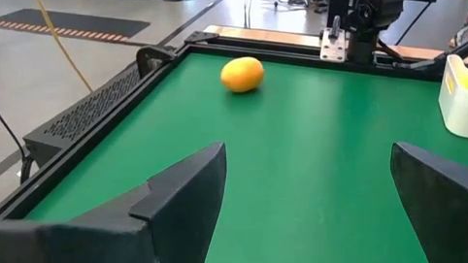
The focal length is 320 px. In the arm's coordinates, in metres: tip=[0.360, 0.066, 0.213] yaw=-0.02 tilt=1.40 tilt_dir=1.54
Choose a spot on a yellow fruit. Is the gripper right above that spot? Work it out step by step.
Yellow fruit: at (243, 70)
Going straight down, the gripper lands: below the picture
Error right in the picture: about -0.070 m
Error up in the picture: about 0.410 m
Picture right, in the arm's axes = (cos(yaw), sin(yaw)) = (cos(-0.02), sin(-0.02)) = (1.000, -0.020)
Picture up, in the arm's axes = (-sin(yaw), cos(yaw)) = (0.020, 1.000)
Move = error right * picture right + error up * picture up = -0.070 * (1.000, -0.020) + 0.410 * (0.020, 1.000) = (-0.062, 0.411) m
New position = tip + move = (0.360, 0.066) + (-0.062, 0.411) = (0.298, 0.477) m
Length of the move = sqrt((-0.062)^2 + 0.411^2) = 0.416 m
Lined up (within 0.02 m)? 0.416 >= 0.02, so no
